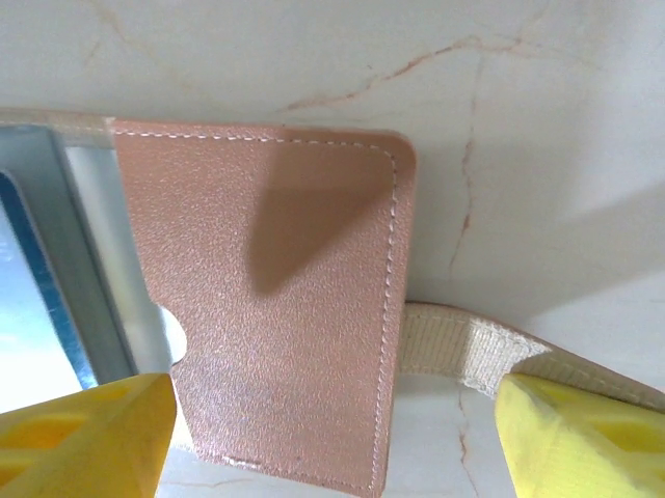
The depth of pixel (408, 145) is 7 cm.
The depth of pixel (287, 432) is 11 cm.
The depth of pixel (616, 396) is 8 cm.
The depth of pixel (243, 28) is 7 cm.
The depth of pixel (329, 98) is 8 cm.
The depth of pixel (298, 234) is 8 cm.
